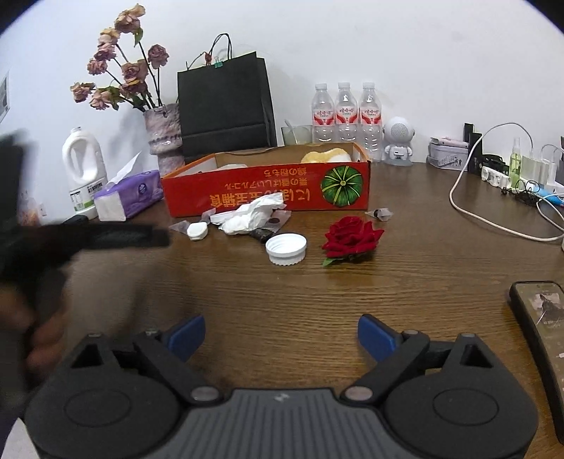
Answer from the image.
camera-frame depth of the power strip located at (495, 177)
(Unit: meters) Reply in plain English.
The power strip located at (495, 177) sits about 0.439 meters away.
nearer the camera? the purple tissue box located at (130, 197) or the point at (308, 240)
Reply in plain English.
It looks like the point at (308, 240) is nearer.
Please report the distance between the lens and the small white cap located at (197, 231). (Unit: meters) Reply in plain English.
0.331 meters from the camera.
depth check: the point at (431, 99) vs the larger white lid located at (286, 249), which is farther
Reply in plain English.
The point at (431, 99) lies farther out.
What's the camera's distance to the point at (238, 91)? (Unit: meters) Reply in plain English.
Roughly 0.572 meters.
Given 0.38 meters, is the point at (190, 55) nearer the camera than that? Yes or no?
no
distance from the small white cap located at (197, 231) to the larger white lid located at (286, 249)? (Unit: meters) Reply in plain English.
Looks like 0.140 meters.
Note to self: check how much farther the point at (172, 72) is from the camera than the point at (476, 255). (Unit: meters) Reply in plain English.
Around 0.421 meters deeper.
